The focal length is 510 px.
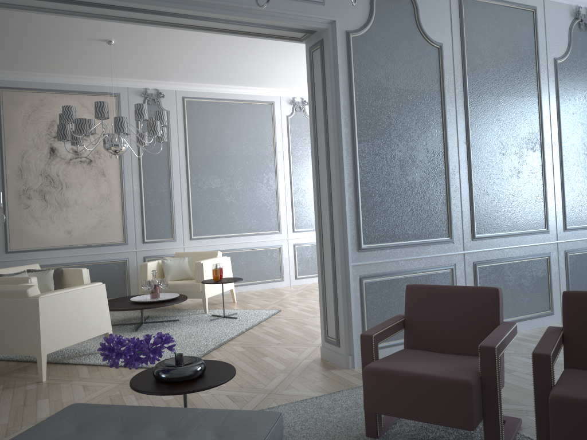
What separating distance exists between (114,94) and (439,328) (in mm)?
5081

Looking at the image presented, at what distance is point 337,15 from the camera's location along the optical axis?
3283mm

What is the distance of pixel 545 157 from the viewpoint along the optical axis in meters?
4.13

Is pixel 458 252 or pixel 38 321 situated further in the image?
pixel 458 252

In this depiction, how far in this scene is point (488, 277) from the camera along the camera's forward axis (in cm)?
381

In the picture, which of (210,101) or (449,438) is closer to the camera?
(449,438)

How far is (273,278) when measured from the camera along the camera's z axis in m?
7.00

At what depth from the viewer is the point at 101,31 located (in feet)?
15.0

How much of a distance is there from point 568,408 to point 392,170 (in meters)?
2.02

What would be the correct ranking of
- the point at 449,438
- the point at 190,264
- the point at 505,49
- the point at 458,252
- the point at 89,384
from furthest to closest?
1. the point at 190,264
2. the point at 505,49
3. the point at 458,252
4. the point at 89,384
5. the point at 449,438

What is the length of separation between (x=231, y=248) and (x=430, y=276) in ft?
12.0

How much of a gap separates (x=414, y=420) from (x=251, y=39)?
4.03m

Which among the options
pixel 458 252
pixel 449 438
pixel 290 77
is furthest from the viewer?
pixel 290 77

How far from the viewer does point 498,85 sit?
12.8 feet

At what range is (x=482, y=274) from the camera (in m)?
3.78

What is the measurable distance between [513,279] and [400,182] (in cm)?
129

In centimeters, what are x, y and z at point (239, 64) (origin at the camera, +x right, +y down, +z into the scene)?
(-62, -168, 580)

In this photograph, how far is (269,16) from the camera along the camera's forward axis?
308 centimetres

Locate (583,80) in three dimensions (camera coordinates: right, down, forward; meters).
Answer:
(2.49, -1.12, 4.37)

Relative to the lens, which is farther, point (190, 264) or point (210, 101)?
point (210, 101)

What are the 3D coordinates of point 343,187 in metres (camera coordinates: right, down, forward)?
(0.32, -0.15, 3.27)

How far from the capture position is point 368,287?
131 inches

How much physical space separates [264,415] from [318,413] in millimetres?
983
